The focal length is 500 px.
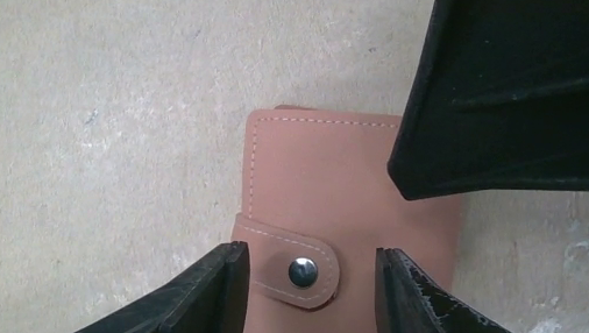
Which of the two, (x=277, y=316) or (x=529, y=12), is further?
(x=277, y=316)

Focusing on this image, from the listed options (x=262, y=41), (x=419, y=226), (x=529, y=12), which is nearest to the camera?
(x=529, y=12)

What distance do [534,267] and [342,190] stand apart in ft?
0.258

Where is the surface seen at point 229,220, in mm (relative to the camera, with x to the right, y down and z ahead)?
(-25, 21, 198)

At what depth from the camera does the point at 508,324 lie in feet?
0.573

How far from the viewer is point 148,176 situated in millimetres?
207

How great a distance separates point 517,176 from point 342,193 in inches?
2.41

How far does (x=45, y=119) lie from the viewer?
21.8 cm

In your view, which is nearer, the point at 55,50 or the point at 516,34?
the point at 516,34

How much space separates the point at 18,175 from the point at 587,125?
0.697 ft

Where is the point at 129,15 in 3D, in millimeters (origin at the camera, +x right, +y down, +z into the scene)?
(-68, -63, 215)

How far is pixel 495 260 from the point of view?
17.8 cm

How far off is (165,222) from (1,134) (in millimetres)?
83

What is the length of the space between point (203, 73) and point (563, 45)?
0.146 m

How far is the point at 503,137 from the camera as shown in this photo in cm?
11.2

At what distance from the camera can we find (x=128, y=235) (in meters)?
0.206

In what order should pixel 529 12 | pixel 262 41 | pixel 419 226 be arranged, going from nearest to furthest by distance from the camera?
pixel 529 12, pixel 419 226, pixel 262 41

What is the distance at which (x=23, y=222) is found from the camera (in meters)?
0.215

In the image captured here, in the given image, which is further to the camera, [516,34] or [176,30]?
[176,30]

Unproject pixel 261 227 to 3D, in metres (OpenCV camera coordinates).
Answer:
(-0.011, 0.020, 0.166)

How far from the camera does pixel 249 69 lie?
20.3 cm

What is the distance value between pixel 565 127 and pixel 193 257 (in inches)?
5.70

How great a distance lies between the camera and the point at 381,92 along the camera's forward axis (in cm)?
19.2
